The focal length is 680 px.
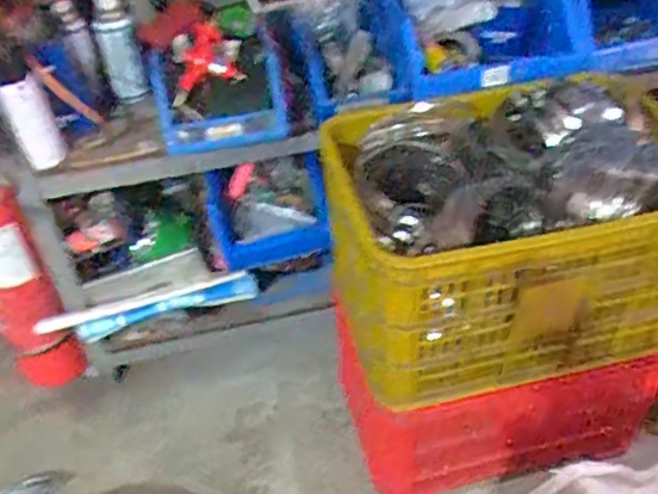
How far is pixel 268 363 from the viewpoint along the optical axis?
4.824 ft

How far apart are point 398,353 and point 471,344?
0.106m

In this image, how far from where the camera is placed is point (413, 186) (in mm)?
1075

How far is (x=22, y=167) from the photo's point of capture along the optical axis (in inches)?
44.13

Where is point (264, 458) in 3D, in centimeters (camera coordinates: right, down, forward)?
(-13.7, 44.8, 143.5)

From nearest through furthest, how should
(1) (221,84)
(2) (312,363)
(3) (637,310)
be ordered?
(3) (637,310), (1) (221,84), (2) (312,363)

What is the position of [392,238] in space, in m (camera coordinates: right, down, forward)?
(0.092, -0.013, 0.971)

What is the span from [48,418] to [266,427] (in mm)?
523

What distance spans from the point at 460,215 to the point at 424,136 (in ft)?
0.510

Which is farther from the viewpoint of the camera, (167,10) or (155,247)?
(155,247)

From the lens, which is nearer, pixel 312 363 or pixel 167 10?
pixel 167 10

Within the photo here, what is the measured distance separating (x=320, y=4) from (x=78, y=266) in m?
0.665

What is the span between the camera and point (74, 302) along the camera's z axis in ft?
4.369

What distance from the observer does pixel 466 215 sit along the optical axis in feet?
3.531

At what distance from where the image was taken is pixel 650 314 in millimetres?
1023

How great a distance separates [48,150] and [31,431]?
2.456 feet

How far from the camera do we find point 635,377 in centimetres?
126.0

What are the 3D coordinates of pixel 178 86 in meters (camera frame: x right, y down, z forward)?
(-0.252, -0.268, 1.130)

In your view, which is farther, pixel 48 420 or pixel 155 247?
pixel 48 420

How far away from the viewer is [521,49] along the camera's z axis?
48.01 inches

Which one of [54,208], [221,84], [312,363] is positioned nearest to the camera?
[221,84]

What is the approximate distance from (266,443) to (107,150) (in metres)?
0.688

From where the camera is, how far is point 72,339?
1.388 m
